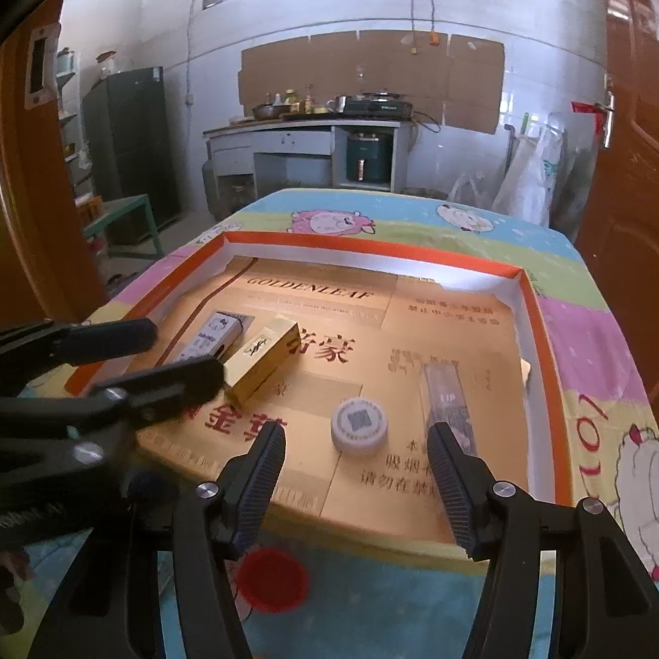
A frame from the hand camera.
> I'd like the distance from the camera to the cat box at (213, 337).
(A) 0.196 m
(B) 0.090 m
A
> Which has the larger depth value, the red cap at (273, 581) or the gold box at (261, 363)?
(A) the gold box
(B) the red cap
A
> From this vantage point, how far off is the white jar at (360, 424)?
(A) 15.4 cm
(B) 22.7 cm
A
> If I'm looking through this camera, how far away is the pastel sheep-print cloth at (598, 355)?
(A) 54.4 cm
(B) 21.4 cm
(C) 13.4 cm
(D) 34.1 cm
B
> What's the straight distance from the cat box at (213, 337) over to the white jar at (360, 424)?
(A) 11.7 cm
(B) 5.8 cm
A
